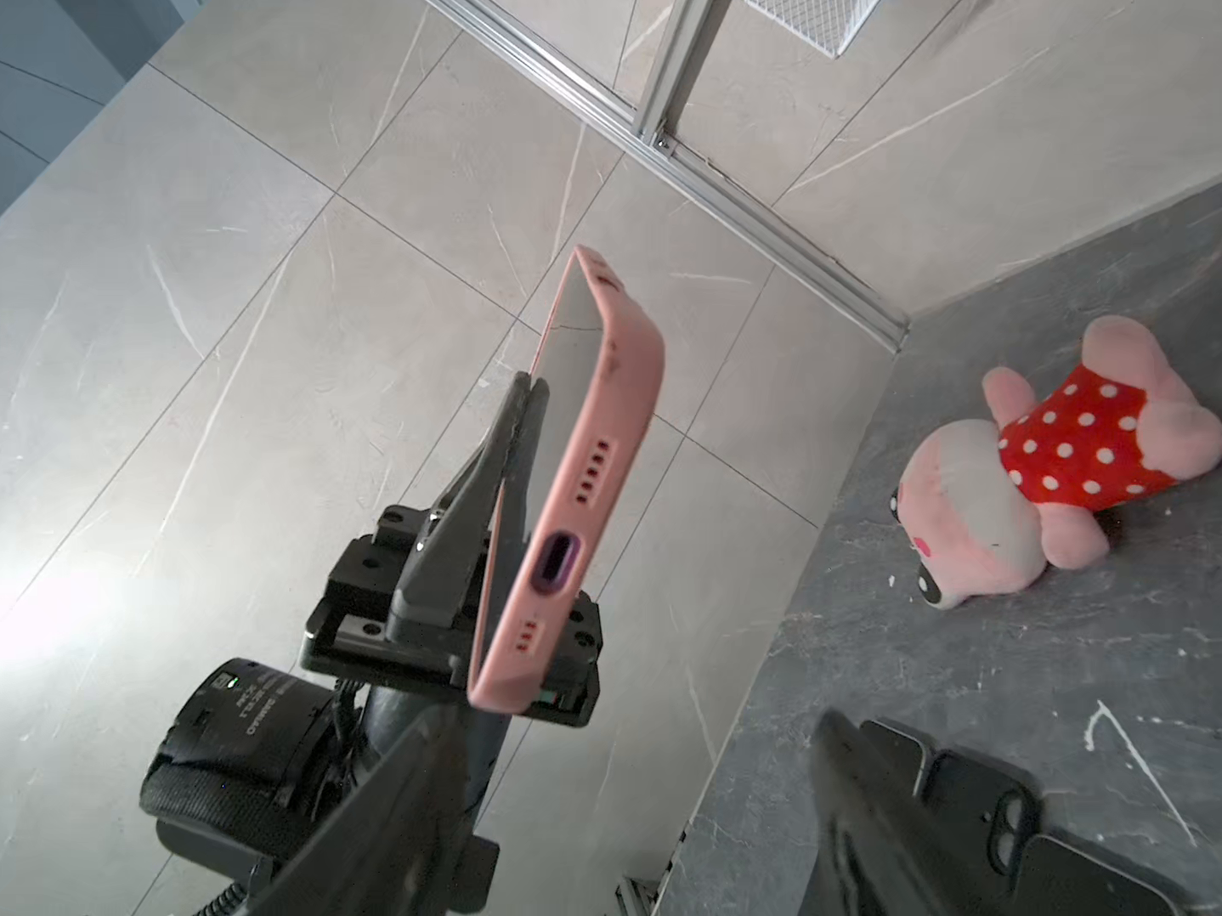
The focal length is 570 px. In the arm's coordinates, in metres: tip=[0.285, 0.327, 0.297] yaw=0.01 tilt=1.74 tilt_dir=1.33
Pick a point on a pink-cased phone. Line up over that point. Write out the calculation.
Pink-cased phone: at (614, 416)
Where the gripper would land: (642, 734)
Error right in the picture ≈ 0.039 m (measured parallel to the ground, though from here the point appears left of the landing spot)
Error up in the picture ≈ 0.000 m
Picture right, in the arm's axes = (cos(yaw), sin(yaw)) = (cos(0.01), sin(0.01)) = (1.000, 0.010)
Picture up, in the arm's axes = (-sin(yaw), cos(yaw)) = (-0.010, 1.000)
Move = error right × picture right + error up × picture up = 0.039 × (1.000, 0.010) + 0.000 × (-0.010, 1.000) = (0.039, 0.000) m
Target = tip + move = (0.285, 0.327) + (0.039, 0.000) = (0.324, 0.327) m
Length of the move = √(0.039² + 0.000²) = 0.039 m
Lined up already (within 0.02 m)? 0.039 ≥ 0.02, so no
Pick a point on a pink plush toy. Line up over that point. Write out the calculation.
Pink plush toy: at (1000, 494)
Where the gripper would land: (642, 734)
Error right in the picture ≈ 0.095 m
Error up in the picture ≈ 0.267 m
Picture right, in the arm's axes = (cos(yaw), sin(yaw)) = (cos(0.01), sin(0.01)) = (1.000, 0.010)
Picture up, in the arm's axes = (-sin(yaw), cos(yaw)) = (-0.010, 1.000)
Move = error right × picture right + error up × picture up = 0.095 × (1.000, 0.010) + 0.267 × (-0.010, 1.000) = (0.092, 0.268) m
Target = tip + move = (0.285, 0.327) + (0.092, 0.268) = (0.377, 0.595) m
Length of the move = √(0.092² + 0.268²) = 0.283 m
Lined up already (within 0.02 m)? 0.283 ≥ 0.02, so no
